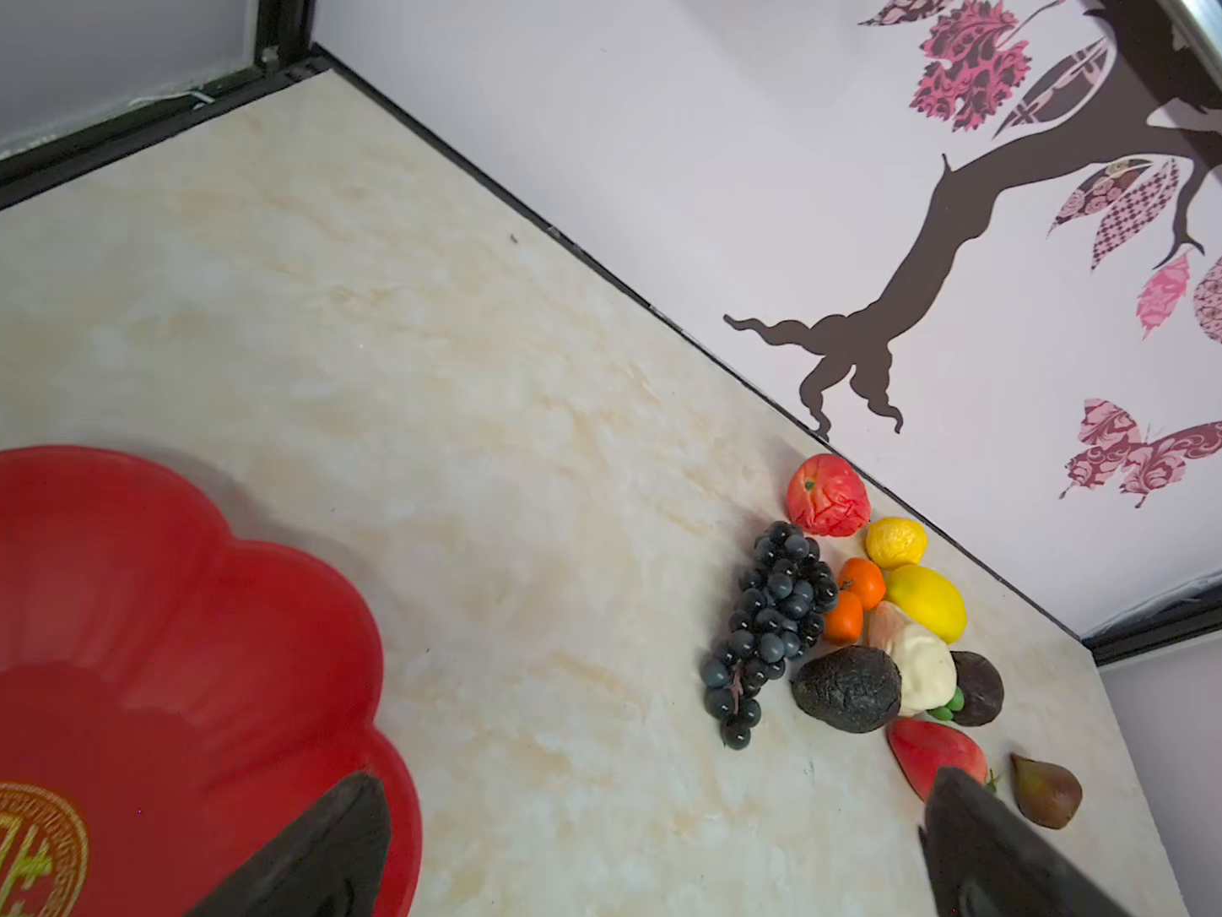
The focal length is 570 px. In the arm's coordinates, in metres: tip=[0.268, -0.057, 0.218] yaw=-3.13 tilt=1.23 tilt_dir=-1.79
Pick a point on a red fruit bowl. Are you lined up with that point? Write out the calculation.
Red fruit bowl: at (120, 606)
Spot straight below the gripper: (371, 910)
Gap right in the picture ≈ -0.125 m
Gap up in the picture ≈ 0.086 m
Picture right, in the arm's axes = (cos(yaw), sin(yaw)) = (cos(-3.13), sin(-3.13)) = (-1.000, -0.012)
Picture up, in the arm's axes = (-sin(yaw), cos(yaw)) = (0.012, -1.000)
Move = gap right · picture right + gap up · picture up = -0.125 · (-1.000, -0.012) + 0.086 · (0.012, -1.000) = (0.126, -0.084) m
New position = tip + move = (0.268, -0.057) + (0.126, -0.084) = (0.394, -0.141) m
Distance to move = √(0.126² + (-0.084)²) = 0.151 m
Lined up (within 0.02 m)? 0.151 ≥ 0.02, so no
